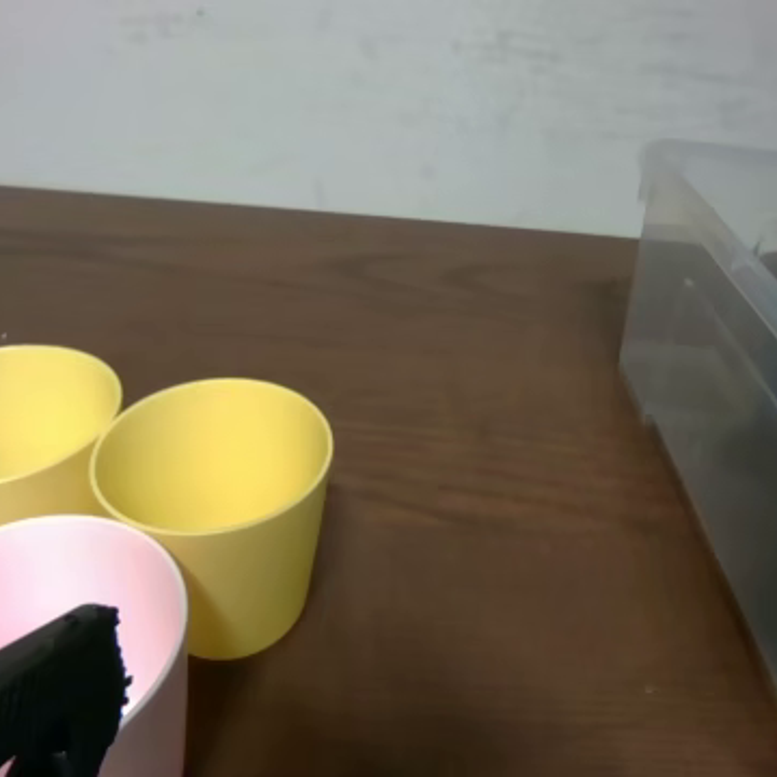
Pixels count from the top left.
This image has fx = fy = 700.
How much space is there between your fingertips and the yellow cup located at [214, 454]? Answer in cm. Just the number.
20.0

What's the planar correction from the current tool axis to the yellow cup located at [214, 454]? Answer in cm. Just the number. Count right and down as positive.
[-8.9, 7.1]

